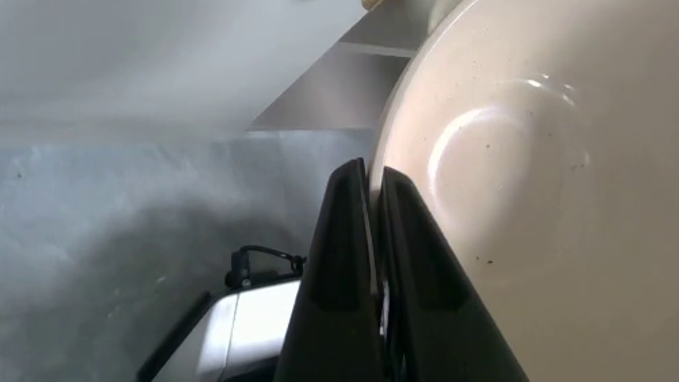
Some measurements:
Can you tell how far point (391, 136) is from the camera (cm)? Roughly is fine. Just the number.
11
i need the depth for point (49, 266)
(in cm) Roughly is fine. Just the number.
61
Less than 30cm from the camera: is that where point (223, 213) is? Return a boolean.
False
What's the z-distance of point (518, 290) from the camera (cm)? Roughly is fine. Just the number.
17
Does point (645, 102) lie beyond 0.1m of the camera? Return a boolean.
True
